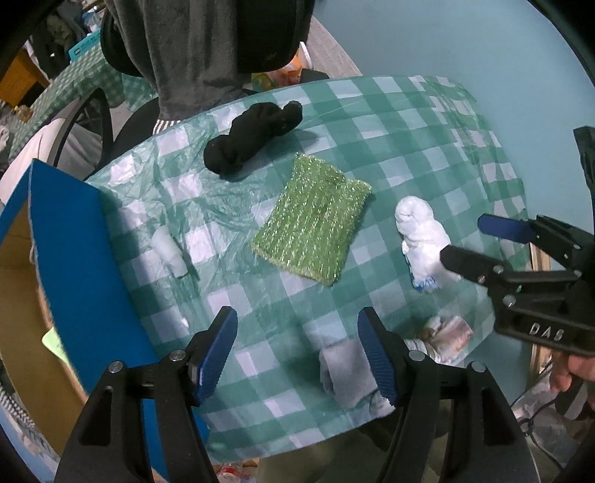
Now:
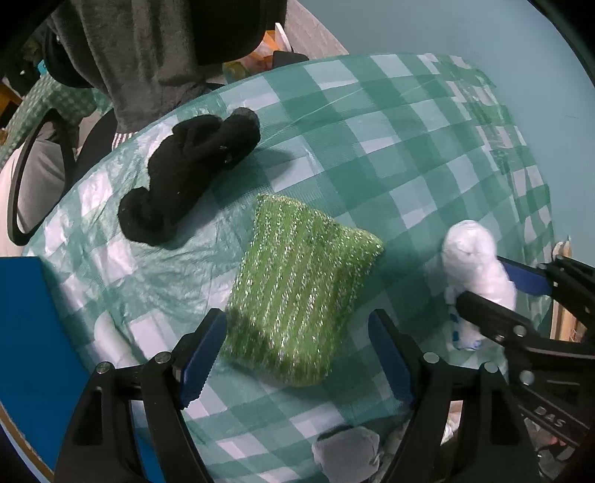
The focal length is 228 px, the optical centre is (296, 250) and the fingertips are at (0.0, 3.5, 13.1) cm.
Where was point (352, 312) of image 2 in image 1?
[354, 231]
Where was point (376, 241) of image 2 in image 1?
[368, 186]
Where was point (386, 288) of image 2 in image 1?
[377, 222]
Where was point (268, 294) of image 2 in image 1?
[299, 208]
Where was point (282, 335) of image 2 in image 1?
[306, 236]
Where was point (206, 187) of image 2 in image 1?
[263, 145]
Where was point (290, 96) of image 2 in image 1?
[318, 100]
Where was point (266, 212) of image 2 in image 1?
[301, 162]
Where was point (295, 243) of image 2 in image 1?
[318, 180]
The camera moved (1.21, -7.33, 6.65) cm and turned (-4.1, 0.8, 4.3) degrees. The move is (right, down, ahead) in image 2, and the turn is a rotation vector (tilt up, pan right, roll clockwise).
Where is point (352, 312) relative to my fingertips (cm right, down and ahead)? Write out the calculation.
Same point in image 1: (354, 231)
Lens distortion: small
Corrected for the turn = (354, 231) rotated by (4.1, -0.8, -4.3) degrees = (349, 210)
Disparity in y = 210 - 312 = -102 px
Pixels from centre = 210 - 250 = -40 px
Depth = (focal length × move down - pixels from centre × move ahead) / disparity = (228 × (-7.33) - (-40) × 6.65) / (-102) = (-1671.24 - (-266)) / (-102) = -1405.24 / (-102) = 13.8 cm
Right of the camera ≈ 3.5 cm
Down from the camera ≈ 3.9 cm
From the fingertips = (right, down, depth) - fingertips = (3.5, 3.9, 13.8) - (0.0, 3.5, 13.1) = (3.5, 0.4, 0.7) cm
Is that point where the fingertips would close? maybe
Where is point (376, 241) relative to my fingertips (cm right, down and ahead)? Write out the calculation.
Same point in image 1: (368, 186)
Lens distortion: too large to triangulate
Depth ≈ 12.9 cm
Right of the camera ≈ 4.7 cm
Down from the camera ≈ -0.5 cm
From the fingertips = (right, down, depth) - fingertips = (4.7, -0.5, 12.9) - (0.0, 3.5, 13.1) = (4.7, -4.0, -0.2) cm
Is that point where the fingertips would close? no
